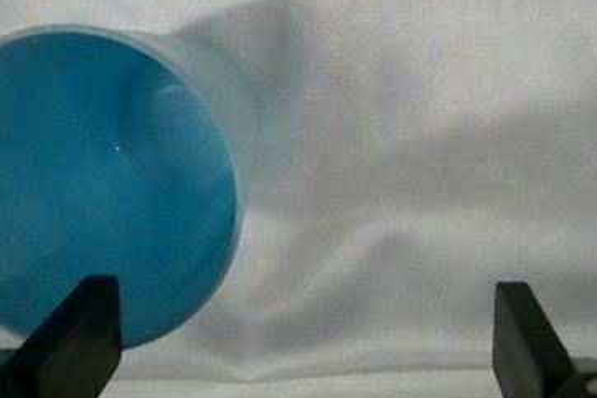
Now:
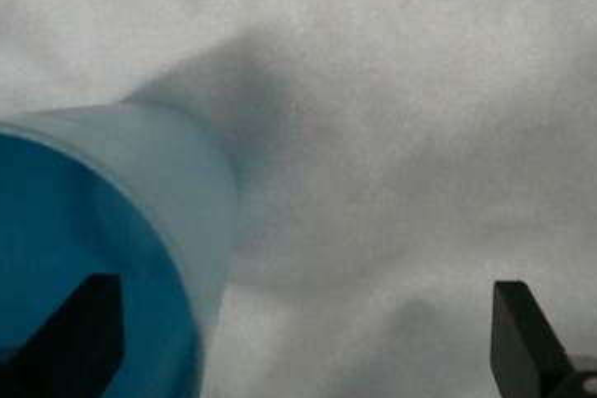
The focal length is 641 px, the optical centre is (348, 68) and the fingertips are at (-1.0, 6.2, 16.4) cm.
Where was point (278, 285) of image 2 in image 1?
[282, 207]
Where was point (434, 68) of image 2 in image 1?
[436, 41]
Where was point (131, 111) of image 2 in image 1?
[178, 45]
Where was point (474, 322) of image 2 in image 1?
[443, 259]
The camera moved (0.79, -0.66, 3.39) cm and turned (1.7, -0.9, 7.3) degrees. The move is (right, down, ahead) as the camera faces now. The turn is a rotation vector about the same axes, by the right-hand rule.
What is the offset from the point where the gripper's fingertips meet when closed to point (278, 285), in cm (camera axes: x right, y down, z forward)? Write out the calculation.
Same point in image 1: (282, 207)
Lens distortion: small
With the camera's turn undone = (282, 207) rotated by (-1.7, 0.9, -7.3) degrees = (311, 233)
Parallax in y = 233 - 285 = -52 px
Pixels from centre = 233 - 68 = 165 px
Depth = (focal length * move down - pixels from centre * move ahead) / parallax = (641 * (-0.66) - 165 * 3.39) / (-52) = (-423.06 - 559.35) / (-52) = -982.41 / (-52) = 18.9 cm
Right of the camera = (x - centre x) * depth / focal length = (278 - 348) * 18.9 / 641 = -2.1 cm
Down from the camera = (y - centre y) * depth / focal length = (285 - 68) * 18.9 / 641 = 6.4 cm
From the fingertips = (right, down, depth) - fingertips = (-2.1, 6.4, 18.9) - (-1.0, 6.2, 16.4) = (-1.1, 0.2, 2.5) cm
Between the fingers? no
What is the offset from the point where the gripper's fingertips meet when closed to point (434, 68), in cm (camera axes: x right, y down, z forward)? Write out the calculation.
Same point in image 1: (436, 41)
Lens distortion: small
With the camera's turn undone = (436, 41) rotated by (-1.7, 0.9, -7.3) degrees = (443, 48)
Parallax in y = 48 - 68 = -20 px
Pixels from centre = 48 - 68 = -20 px
Depth = (focal length * move down - pixels from centre * move ahead) / parallax = (641 * (-0.66) - (-20) * 3.39) / (-20) = (-423.06 - (-67.8)) / (-20) = -355.26 / (-20) = 17.8 cm
Right of the camera = (x - centre x) * depth / focal length = (434 - 348) * 17.8 / 641 = 2.4 cm
Down from the camera = (y - centre y) * depth / focal length = (68 - 68) * 17.8 / 641 = 0.0 cm
From the fingertips = (right, down, depth) - fingertips = (2.4, 0.0, 17.8) - (-1.0, 6.2, 16.4) = (3.4, -6.2, 1.4) cm
Between the fingers? no
